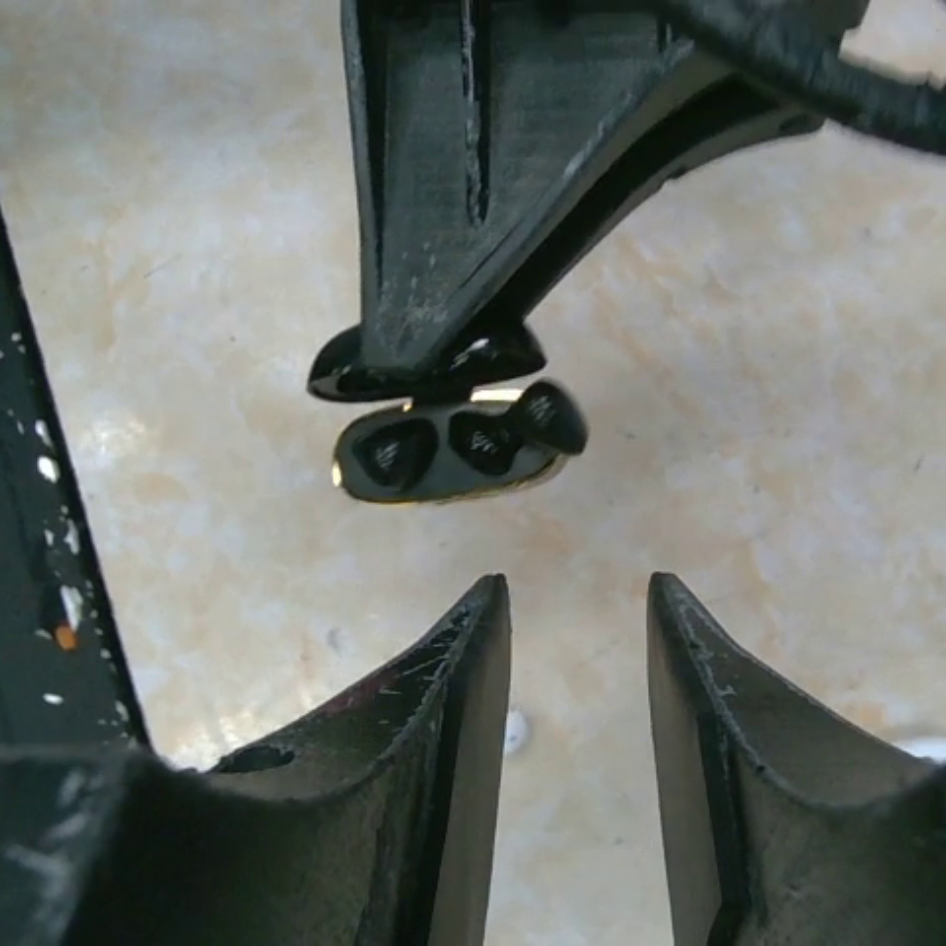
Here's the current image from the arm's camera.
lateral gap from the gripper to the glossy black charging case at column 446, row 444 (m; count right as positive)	-0.03
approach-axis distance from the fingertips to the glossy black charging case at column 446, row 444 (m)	0.05
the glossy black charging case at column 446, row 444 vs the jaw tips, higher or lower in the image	higher
